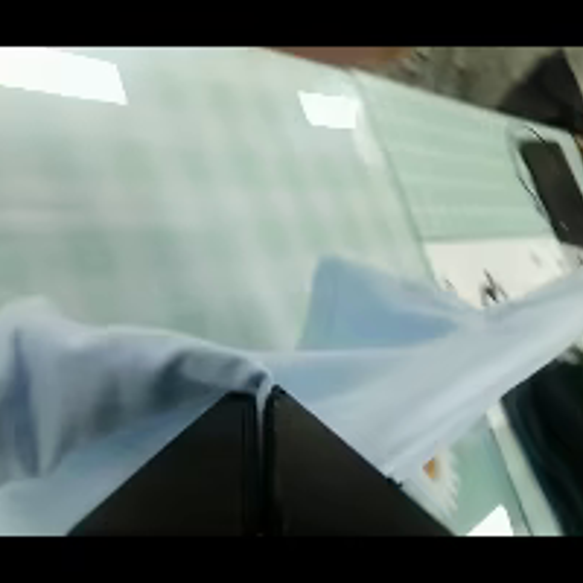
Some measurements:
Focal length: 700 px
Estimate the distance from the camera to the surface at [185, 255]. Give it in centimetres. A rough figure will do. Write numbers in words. Sixty centimetres
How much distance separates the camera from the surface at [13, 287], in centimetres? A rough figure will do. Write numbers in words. Forty-seven centimetres
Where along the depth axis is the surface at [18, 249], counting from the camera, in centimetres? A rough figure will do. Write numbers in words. Forty-eight centimetres
